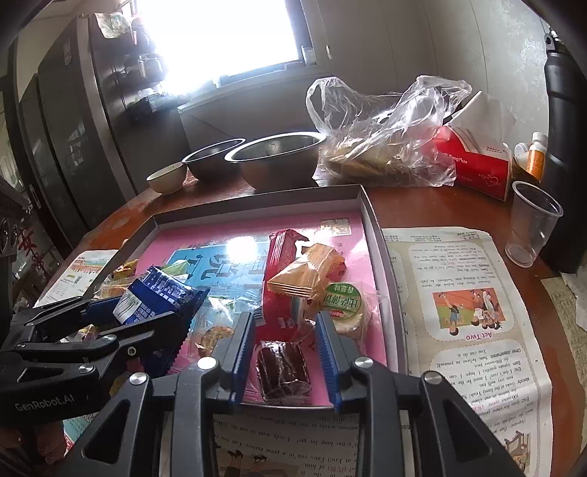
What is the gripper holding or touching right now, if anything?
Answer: A dark blue packet
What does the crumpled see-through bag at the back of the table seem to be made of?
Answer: Clear plastic
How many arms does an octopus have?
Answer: Eight arms
Give the depth of the spot at (280, 266) relative to the camera. Use inches. Round it. Leave out the unit.
Answer: 7
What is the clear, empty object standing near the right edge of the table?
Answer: It is a transparent drinking cup.
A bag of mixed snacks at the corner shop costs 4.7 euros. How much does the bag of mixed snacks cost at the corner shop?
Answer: The bag of mixed snacks costs 4.7 euros.
